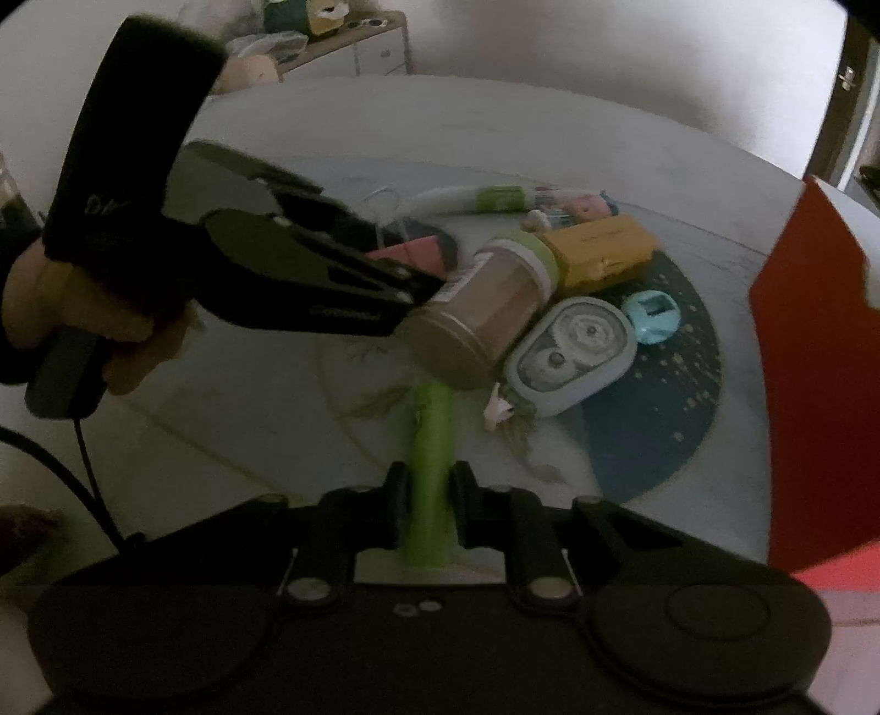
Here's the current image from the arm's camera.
* **true width of the tape dispenser:** 1.8 inches
* **3D dist the green pen @ [432, 457] to the tape dispenser @ [572, 352]:** 3.7 inches
* **estimated depth of the tape dispenser:** 7.5 inches
* **the mat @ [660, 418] distance from lens:** 7.2 inches
* **farthest of the green pen and the jar:** the jar
